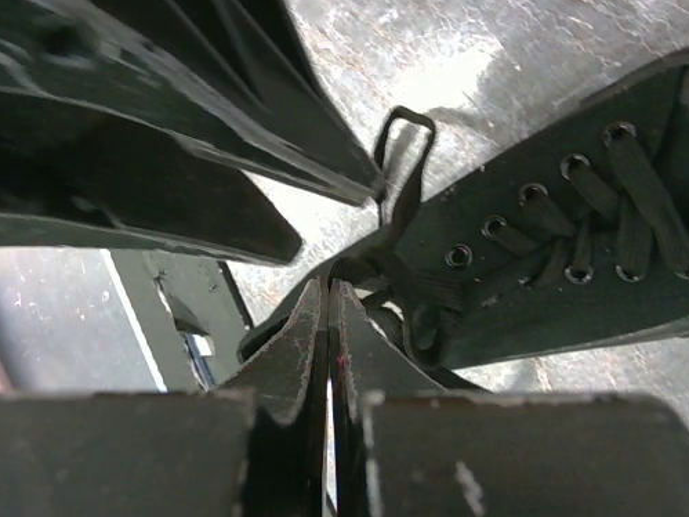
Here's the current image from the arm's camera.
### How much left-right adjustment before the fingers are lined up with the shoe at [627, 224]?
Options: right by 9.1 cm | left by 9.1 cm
right by 9.1 cm

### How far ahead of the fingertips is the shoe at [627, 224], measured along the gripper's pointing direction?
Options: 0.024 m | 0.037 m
0.024 m

